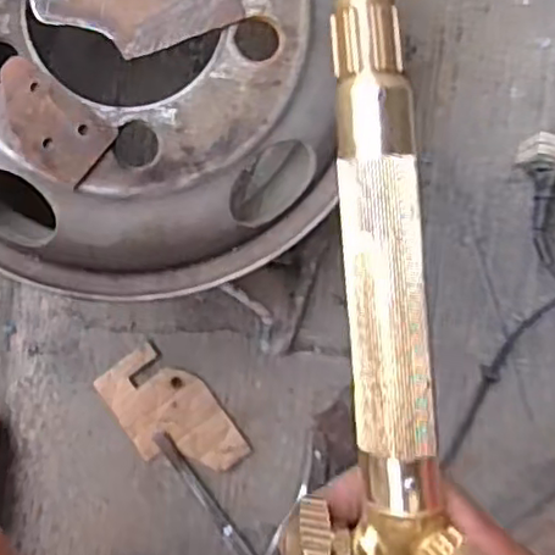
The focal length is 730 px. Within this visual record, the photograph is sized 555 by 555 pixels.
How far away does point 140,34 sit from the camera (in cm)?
51.8

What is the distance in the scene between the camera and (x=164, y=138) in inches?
20.78

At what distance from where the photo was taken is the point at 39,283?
1.832 feet

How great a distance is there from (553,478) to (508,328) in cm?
14.6

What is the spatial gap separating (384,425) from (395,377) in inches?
0.64

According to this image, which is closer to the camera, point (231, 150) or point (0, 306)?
point (231, 150)

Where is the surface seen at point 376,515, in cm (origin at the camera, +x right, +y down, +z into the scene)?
(3.1, 7.9, 27.9)

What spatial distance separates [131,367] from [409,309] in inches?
20.69

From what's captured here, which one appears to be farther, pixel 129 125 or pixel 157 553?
pixel 157 553

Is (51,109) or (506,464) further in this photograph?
(506,464)

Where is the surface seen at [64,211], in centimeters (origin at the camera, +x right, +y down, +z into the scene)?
(-15.8, -4.8, 52.3)

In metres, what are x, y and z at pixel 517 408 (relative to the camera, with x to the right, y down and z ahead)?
(0.232, 0.123, 0.831)

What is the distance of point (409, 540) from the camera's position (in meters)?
0.276

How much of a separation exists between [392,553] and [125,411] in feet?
1.700

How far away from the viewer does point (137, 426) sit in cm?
76.2

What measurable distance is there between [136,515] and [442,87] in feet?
1.779

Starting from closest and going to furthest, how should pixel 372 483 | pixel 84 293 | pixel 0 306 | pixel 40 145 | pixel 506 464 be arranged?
pixel 372 483 < pixel 40 145 < pixel 84 293 < pixel 0 306 < pixel 506 464

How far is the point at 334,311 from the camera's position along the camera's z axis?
79.1 cm

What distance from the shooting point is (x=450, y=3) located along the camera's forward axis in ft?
2.554

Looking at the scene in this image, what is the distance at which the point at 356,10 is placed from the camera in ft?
0.855

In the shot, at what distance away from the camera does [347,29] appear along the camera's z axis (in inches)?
10.29

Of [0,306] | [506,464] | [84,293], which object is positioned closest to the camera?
[84,293]

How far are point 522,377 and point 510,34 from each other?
13.89 inches
